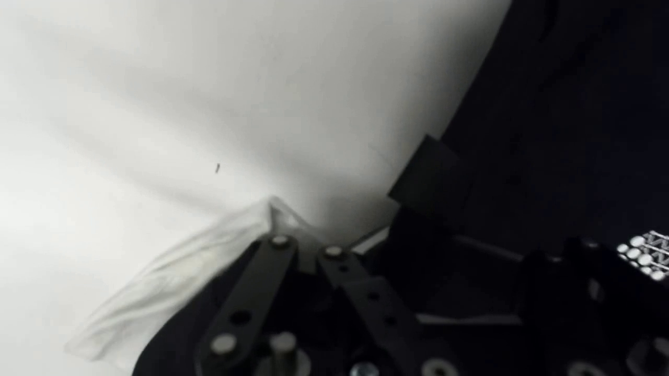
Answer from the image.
Q: Pixel (331, 26) and the wrinkled white cloth at (172, 282): which is further from the camera?
A: Of pixel (331, 26) and the wrinkled white cloth at (172, 282), the one farther from the camera is the wrinkled white cloth at (172, 282).
Q: Given 20 inches, is pixel (152, 299) nearer the camera than that? True or false?
A: True
Q: Give me the direct distance from pixel (123, 165) to the wrinkled white cloth at (172, 282). (Unit: inches)
A: Pixel (123, 165) and the wrinkled white cloth at (172, 282) sit about 2.6 inches from each other.
Q: How far back from the lens is pixel (123, 165) (inches)?
A: The image puts pixel (123, 165) at a depth of 7.0 inches.
Q: Depth to pixel (452, 17), please. (Unit: inches)
A: Along the camera's viewing axis, pixel (452, 17) is 6.4 inches out.
Q: how far away is pixel (347, 113) from the camera in this shot
(Unit: inches)
A: The distance between the lens and pixel (347, 113) is 6.9 inches.
Q: From the camera, how far is pixel (491, 100) (inches)?
A: From the viewpoint of this photo, pixel (491, 100) is 6.9 inches away.
Q: How far back from the lens is pixel (572, 50) (inches)?
A: The z-distance from the camera to pixel (572, 50) is 6.6 inches.
